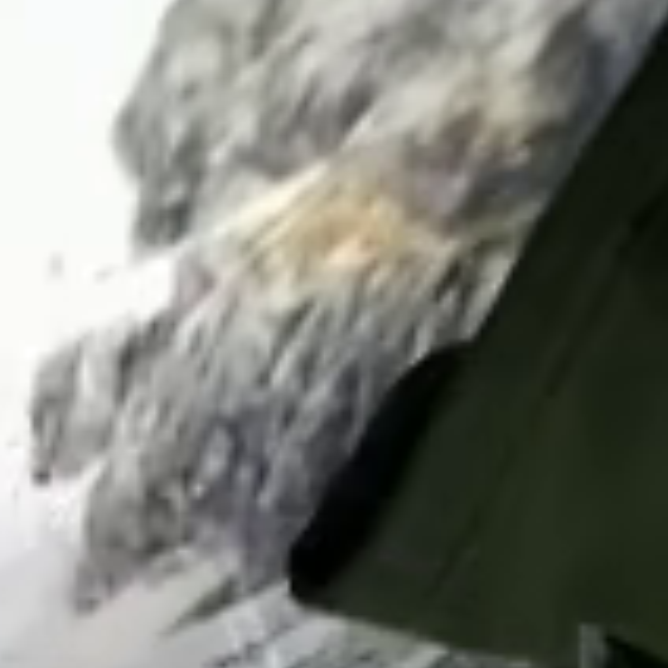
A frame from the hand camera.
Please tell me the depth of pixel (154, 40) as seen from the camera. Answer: I'd say 230 mm.
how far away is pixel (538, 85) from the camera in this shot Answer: Pixel (538, 85) sits about 252 mm away.
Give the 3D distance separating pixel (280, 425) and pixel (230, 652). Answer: Straight line: 44 mm.
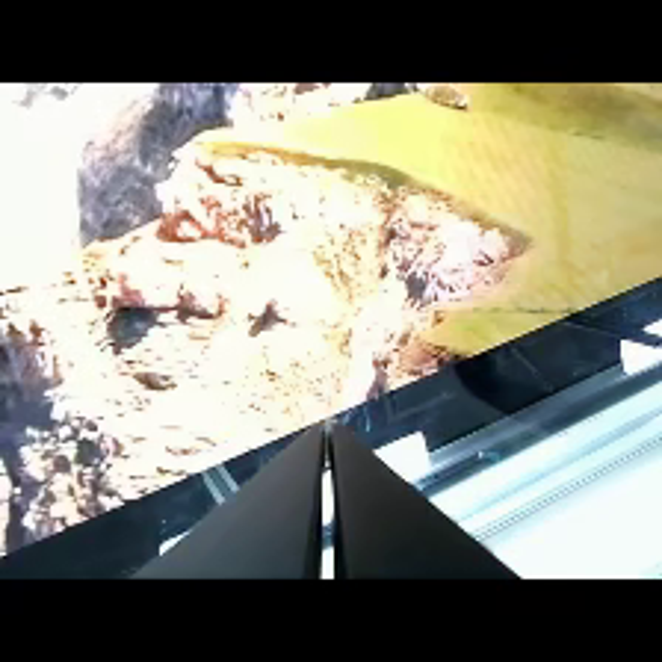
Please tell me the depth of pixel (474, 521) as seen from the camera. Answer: I'd say 381 mm.
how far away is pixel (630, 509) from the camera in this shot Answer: Pixel (630, 509) sits about 427 mm away.
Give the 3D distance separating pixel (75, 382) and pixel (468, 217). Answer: Straight line: 192 mm.
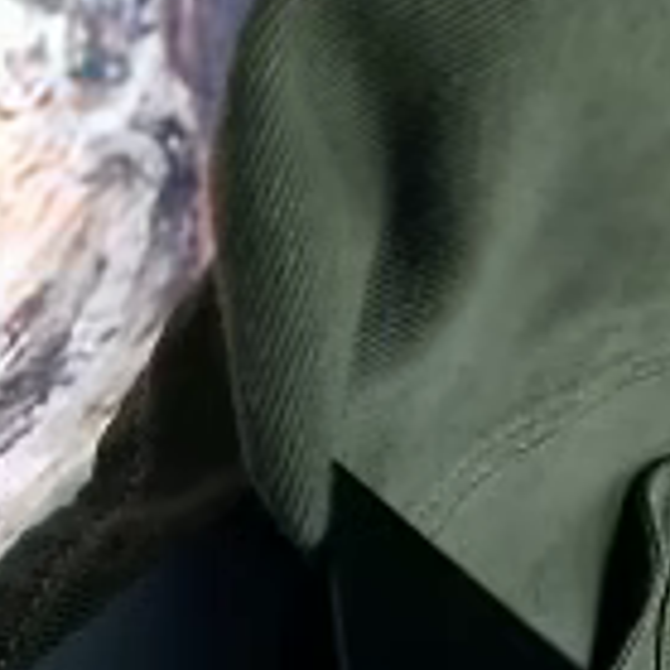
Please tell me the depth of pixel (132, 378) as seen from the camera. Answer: I'd say 210 mm.
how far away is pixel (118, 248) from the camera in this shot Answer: Pixel (118, 248) sits about 197 mm away.
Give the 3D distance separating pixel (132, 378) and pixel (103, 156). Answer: Straight line: 43 mm.
